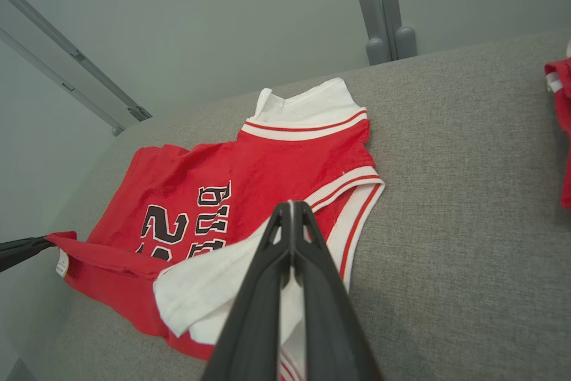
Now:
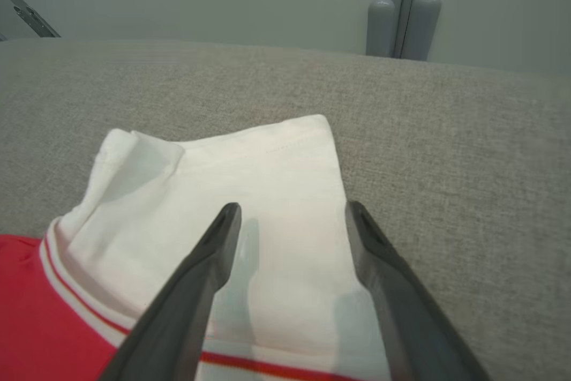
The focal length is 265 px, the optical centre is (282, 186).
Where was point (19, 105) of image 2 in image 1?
[187, 135]
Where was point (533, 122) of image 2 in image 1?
[429, 64]
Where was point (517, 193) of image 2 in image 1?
[418, 90]
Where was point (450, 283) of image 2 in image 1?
[389, 124]
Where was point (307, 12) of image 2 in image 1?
[326, 59]
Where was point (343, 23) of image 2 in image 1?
[352, 58]
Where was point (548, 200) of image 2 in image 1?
[431, 88]
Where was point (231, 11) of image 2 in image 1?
[276, 74]
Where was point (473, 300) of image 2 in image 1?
[398, 126]
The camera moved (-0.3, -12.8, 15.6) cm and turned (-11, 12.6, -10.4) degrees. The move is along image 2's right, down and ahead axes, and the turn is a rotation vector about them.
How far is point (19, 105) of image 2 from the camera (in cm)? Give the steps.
Same point in image 1: (187, 135)
Lens distortion: too large to triangulate
Depth by eye ≈ 20.3 cm
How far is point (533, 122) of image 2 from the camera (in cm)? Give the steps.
Same point in image 1: (429, 64)
Lens distortion: too large to triangulate
Depth by eye ≈ 12.6 cm
